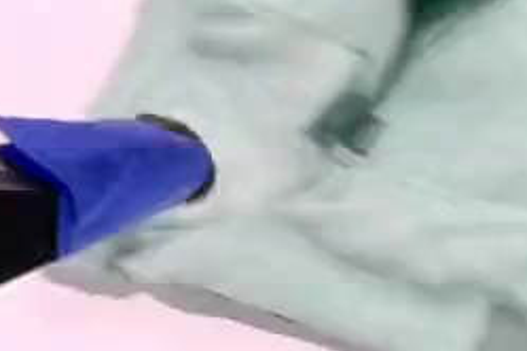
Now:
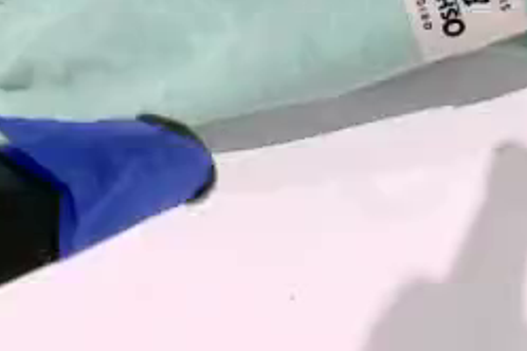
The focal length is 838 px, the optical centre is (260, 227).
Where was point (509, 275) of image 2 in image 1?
out of view
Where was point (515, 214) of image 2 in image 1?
out of view
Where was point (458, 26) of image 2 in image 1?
out of view
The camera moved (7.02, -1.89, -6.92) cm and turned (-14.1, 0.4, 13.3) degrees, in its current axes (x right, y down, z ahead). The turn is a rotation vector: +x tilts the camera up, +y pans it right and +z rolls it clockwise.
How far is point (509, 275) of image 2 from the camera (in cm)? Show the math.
Same point in image 1: out of view, so can't triangulate
Depth by eye ≈ 16.0 cm
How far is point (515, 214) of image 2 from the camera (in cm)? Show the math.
Same point in image 1: out of view, so can't triangulate
Depth by eye ≈ 15.8 cm
